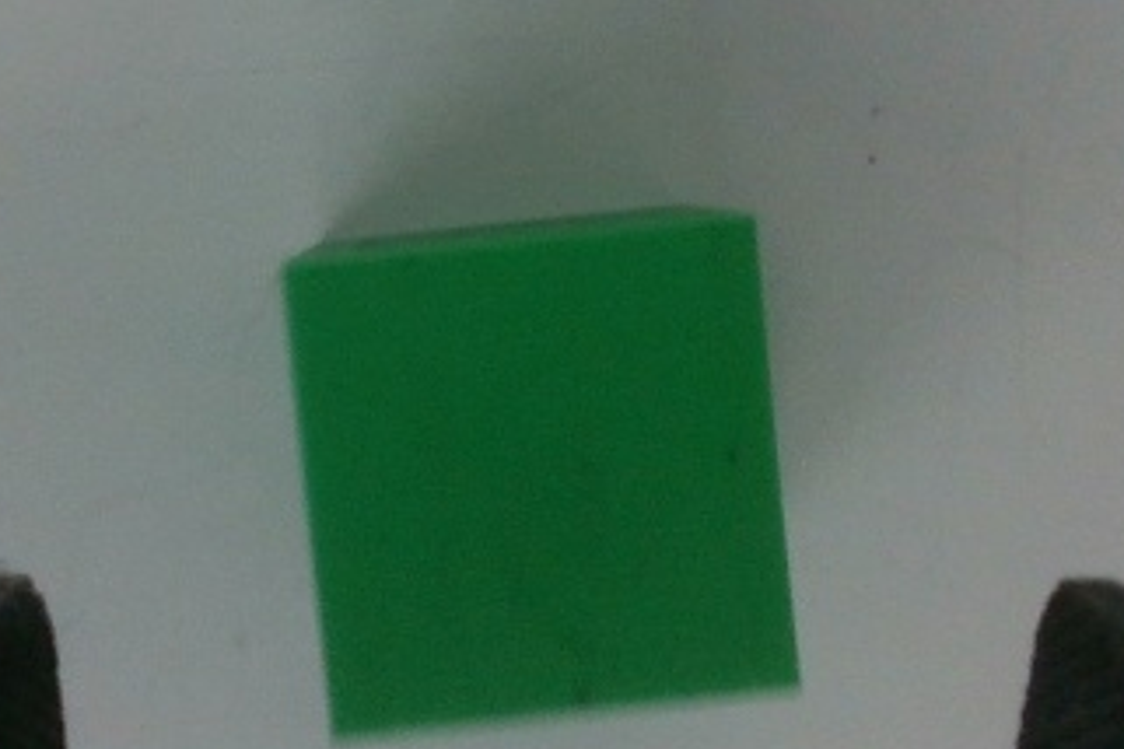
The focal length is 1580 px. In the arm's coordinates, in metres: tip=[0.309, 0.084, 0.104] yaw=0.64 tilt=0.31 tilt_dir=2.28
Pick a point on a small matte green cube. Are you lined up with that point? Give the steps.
Small matte green cube: pixel (530, 358)
Going straight down, the gripper lands at: (522, 572)
Error right in the picture ≈ 0.000 m
Error up in the picture ≈ 0.022 m
Picture right, in the arm's axes = (cos(yaw), sin(yaw)) = (cos(0.64), sin(0.64)) = (0.802, 0.597)
Picture up, in the arm's axes = (-sin(yaw), cos(yaw)) = (-0.597, 0.802)
Move = error right · picture right + error up · picture up = 0.000 · (0.802, 0.597) + 0.022 · (-0.597, 0.802) = (-0.013, 0.018) m
New position = tip + move = (0.309, 0.084) + (-0.013, 0.018) = (0.296, 0.102) m
Length of the move = √((-0.013)² + 0.018²) = 0.022 m
Lined up (within 0.02 m)? 0.022 ≥ 0.02, so no
